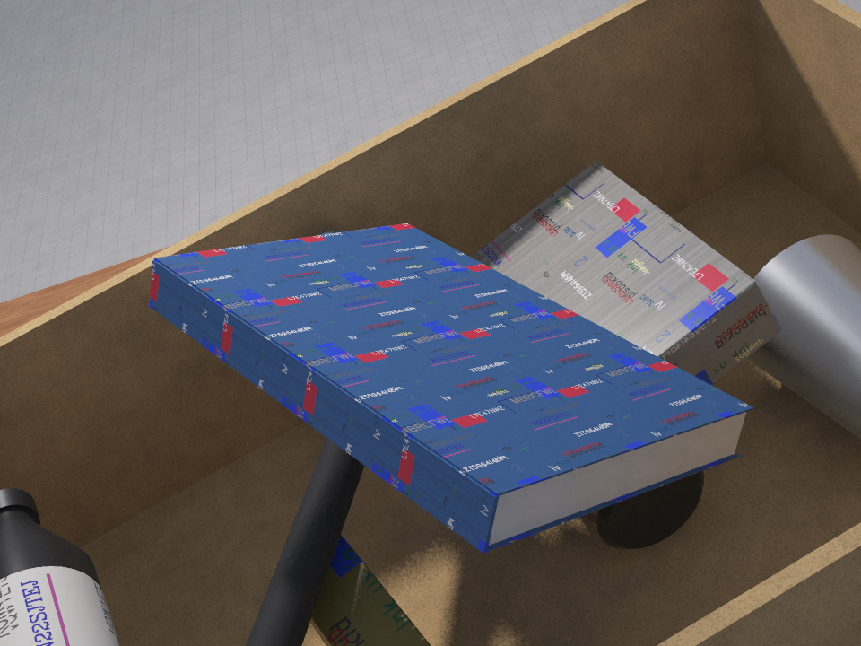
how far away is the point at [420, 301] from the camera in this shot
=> about 0.65 metres
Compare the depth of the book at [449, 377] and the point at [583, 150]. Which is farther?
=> the point at [583, 150]
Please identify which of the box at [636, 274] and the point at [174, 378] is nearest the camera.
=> the box at [636, 274]
